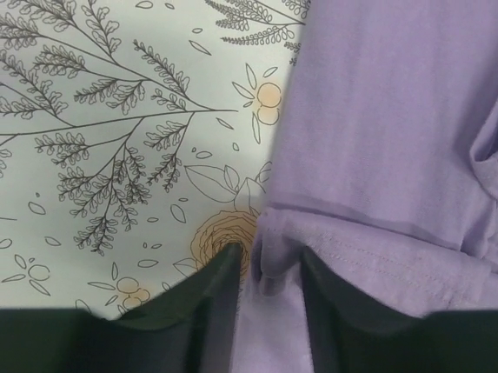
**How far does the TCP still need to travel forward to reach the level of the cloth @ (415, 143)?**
About 4.7 cm, forward only.

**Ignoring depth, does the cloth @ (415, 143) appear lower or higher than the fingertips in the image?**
In the image, the cloth @ (415, 143) appears higher than the fingertips.

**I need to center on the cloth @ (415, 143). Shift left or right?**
I'm going with right.

